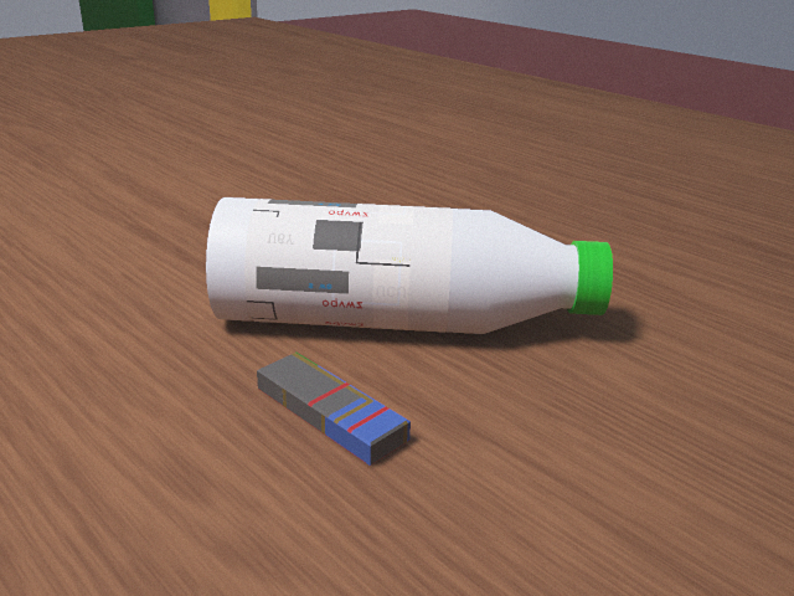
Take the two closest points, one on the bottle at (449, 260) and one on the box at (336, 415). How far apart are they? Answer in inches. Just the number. 0.8
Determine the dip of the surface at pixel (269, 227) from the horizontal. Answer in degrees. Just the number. 34
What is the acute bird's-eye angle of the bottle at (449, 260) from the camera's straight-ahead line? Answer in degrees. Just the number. 88
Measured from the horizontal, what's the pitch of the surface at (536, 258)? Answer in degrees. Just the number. 48
